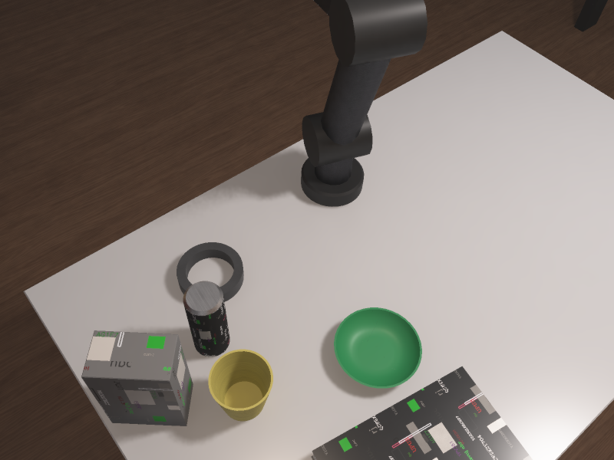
(1) How big is the depth gap between point column 289, row 132 and the cup at column 241, row 383? Reply in plain English.
Solution: 155.6 centimetres, approximately.
(2) Of the bowl at column 377, row 347 and the box at column 139, row 377, which has the smaller depth? Reply in plain English.
Solution: The box is the nearer one.
(3) i need the depth for point column 262, row 345
Reply in plain English.
Solution: It's 88.2 centimetres away.
(4) What's the camera depth reading for point column 559, row 160? Reply in plain English.
Solution: Its depth is about 114.0 centimetres.
